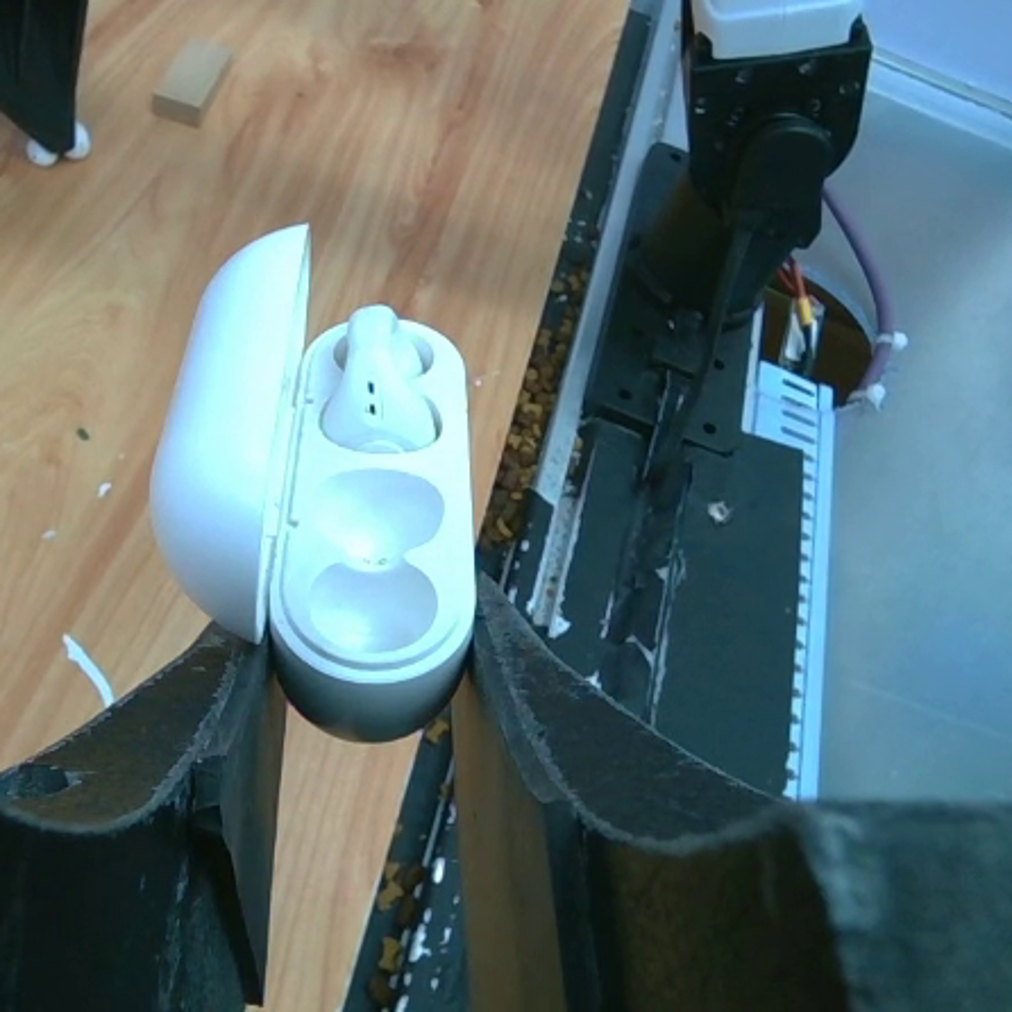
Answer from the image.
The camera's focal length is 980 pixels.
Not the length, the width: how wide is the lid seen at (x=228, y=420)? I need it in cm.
1.3cm.
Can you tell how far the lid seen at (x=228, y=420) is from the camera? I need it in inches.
4.1in.
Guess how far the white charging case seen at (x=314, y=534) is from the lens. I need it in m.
0.117m.
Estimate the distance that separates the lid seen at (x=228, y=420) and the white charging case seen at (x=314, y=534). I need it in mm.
19mm.
